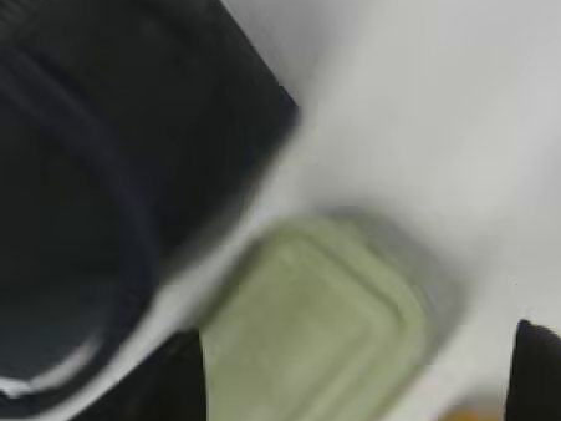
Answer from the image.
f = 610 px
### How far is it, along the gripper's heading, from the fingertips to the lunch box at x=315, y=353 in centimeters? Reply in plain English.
15.4 centimeters ahead.

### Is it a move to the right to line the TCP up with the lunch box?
No.

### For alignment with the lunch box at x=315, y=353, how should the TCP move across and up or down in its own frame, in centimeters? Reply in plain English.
Move 1.7 centimeters left and 10.2 centimeters down.

